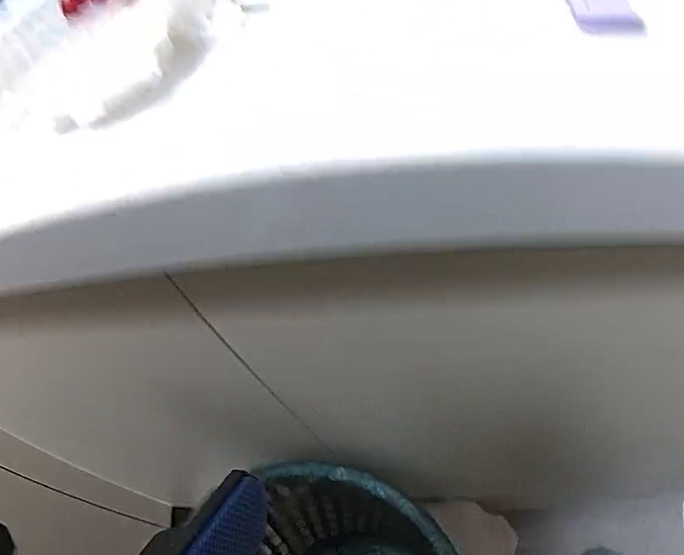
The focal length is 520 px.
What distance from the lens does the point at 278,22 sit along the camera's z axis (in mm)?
200

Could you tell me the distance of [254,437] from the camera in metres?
0.42

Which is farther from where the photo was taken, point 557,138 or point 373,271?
point 373,271

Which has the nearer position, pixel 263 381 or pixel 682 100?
pixel 682 100

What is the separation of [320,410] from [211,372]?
0.08 m

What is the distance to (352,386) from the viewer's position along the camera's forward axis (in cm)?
30.8

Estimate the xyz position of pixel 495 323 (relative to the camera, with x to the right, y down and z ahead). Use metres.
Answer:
(0.070, 0.021, 0.231)

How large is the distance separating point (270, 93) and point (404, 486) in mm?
497

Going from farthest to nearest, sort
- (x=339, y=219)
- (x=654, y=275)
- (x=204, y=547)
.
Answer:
(x=654, y=275) → (x=339, y=219) → (x=204, y=547)

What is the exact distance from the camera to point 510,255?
18.9 centimetres

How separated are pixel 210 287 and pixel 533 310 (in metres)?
0.14

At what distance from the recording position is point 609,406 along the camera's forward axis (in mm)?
308

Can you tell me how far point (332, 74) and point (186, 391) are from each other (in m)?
0.25

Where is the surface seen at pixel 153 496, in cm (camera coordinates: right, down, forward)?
(-34.2, 35.2, 79.7)

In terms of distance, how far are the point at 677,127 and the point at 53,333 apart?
0.33m

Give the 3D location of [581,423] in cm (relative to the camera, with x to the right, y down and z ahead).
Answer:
(17.3, 10.7, 34.1)

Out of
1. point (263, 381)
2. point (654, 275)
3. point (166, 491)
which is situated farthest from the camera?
point (166, 491)

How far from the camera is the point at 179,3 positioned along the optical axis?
18.0cm

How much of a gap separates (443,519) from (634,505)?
0.40 m

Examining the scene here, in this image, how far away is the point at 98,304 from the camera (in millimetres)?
251

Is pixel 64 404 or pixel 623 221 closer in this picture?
pixel 623 221

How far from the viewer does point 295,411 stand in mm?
356

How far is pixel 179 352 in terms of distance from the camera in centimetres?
28.9
